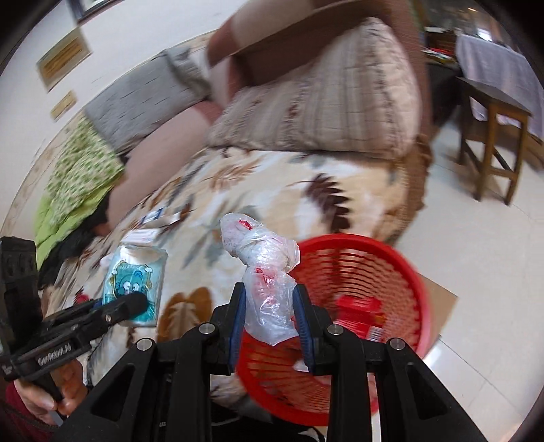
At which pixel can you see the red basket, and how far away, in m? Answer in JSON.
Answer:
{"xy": [390, 271], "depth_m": 0.203}

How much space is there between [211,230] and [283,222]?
14.2cm

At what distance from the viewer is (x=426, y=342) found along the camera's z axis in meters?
0.12

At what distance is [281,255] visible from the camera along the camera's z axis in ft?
0.45

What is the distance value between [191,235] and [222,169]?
24.1cm

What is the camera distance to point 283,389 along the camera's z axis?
0.593 ft

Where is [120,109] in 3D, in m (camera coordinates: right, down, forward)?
(-0.666, -0.564, 0.634)

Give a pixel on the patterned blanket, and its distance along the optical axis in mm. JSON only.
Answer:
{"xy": [272, 190], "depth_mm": 377}

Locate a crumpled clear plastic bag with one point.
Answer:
[263, 271]

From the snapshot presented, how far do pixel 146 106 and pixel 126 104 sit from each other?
0.10 m

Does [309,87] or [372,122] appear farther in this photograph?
[309,87]

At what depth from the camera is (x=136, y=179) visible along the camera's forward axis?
28.35 inches

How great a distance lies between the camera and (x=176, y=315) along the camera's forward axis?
10.97 inches

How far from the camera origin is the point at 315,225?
0.30m

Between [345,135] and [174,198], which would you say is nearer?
[345,135]

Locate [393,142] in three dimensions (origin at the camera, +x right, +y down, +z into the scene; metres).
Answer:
(0.207, -0.153, 0.275)

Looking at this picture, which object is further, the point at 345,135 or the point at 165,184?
the point at 165,184

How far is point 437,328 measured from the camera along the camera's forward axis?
239 mm

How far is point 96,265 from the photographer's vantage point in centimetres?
53.5

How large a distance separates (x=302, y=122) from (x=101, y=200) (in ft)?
2.73
